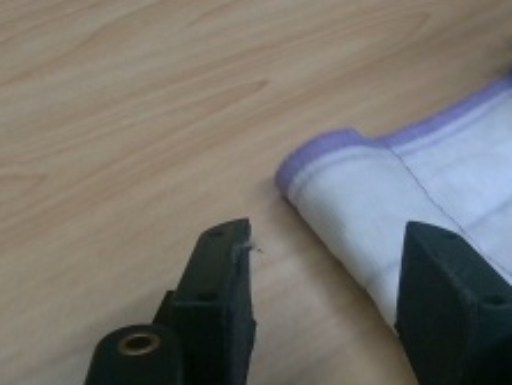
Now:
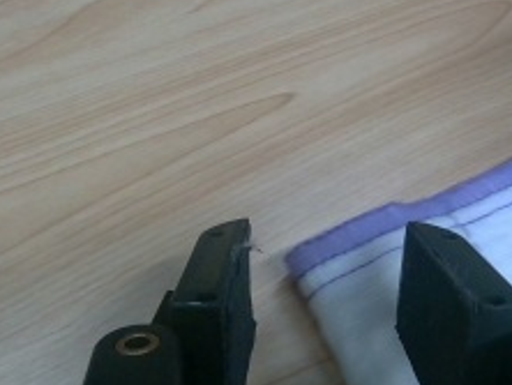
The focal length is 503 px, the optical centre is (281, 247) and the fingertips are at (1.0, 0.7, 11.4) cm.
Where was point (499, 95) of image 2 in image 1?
[420, 77]
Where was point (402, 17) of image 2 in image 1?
[346, 26]
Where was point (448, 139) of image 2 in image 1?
[384, 108]
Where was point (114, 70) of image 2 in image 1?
[131, 68]
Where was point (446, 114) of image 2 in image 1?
[381, 91]
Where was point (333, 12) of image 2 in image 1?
[293, 24]
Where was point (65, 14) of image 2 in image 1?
[90, 32]
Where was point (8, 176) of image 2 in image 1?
[59, 141]
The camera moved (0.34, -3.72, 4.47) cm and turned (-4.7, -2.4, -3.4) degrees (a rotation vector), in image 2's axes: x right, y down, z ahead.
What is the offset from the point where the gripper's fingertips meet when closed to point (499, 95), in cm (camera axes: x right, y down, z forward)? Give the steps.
Same point in image 1: (420, 77)
Lens distortion: small
Corrected for the turn = (420, 77) rotated by (4.7, 2.4, 3.4) degrees = (459, 37)
Parallax in y = 37 - 95 = -58 px
Pixels from centre = 37 - 247 = -210 px
Depth = (focal length × move down - pixels from centre × move ahead) / parallax = (503 × (-3.72) - (-210) × 4.47) / (-58) = (-1871.16 - (-938.7)) / (-58) = -932.46 / (-58) = 16.1 cm
Right of the camera = (x - centre x) × depth / focal length = (499 - 281) × 16.1 / 503 = 7.0 cm
Down from the camera = (y - centre y) × depth / focal length = (95 - 247) × 16.1 / 503 = -4.9 cm
Offset = (right, down, depth) - fingertips = (7.0, -4.9, 16.1) - (1.0, 0.7, 11.4) = (6.0, -5.6, 4.7) cm
Between the fingers? no
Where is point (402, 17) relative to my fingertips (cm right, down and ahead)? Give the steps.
Same point in image 1: (346, 26)
Lens distortion: small
Corrected for the turn = (346, 26) rotated by (4.7, 2.4, 3.4) degrees = (386, -22)
Parallax in y = -22 - 17 = -39 px
Pixels from centre = -22 - 247 = -269 px
Depth = (focal length × move down - pixels from centre × move ahead) / parallax = (503 × (-3.72) - (-269) × 4.47) / (-39) = (-1871.16 - (-1202.43)) / (-39) = -668.73 / (-39) = 17.1 cm
Right of the camera = (x - centre x) × depth / focal length = (402 - 281) × 17.1 / 503 = 4.1 cm
Down from the camera = (y - centre y) × depth / focal length = (17 - 247) × 17.1 / 503 = -7.8 cm
Offset = (right, down, depth) - fingertips = (4.1, -7.8, 17.1) - (1.0, 0.7, 11.4) = (3.1, -8.5, 5.7) cm
Between the fingers? no
